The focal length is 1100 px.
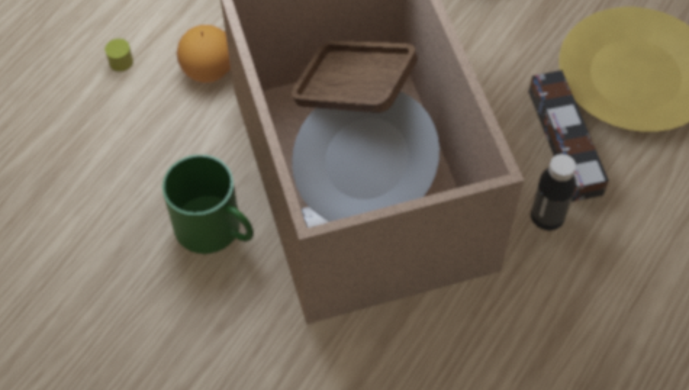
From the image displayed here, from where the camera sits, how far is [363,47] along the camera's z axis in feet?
4.762

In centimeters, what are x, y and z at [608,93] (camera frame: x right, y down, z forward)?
(37.1, -14.3, 156.5)

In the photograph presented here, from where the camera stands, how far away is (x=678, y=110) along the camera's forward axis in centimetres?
153.9

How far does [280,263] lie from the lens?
143.1cm

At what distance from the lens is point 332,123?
4.678 feet

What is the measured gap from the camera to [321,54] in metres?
1.474

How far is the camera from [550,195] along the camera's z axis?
138.3 centimetres

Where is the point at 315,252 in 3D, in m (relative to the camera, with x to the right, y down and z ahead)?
(-0.033, 0.065, 1.234)

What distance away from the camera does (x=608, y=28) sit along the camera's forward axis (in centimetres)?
161.6

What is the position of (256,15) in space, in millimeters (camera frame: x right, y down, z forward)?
(-116, -235, 1434)

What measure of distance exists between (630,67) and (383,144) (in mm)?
418

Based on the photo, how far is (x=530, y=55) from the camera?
5.269ft

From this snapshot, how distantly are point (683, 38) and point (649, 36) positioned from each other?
4.8 centimetres

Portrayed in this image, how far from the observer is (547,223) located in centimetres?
144.0
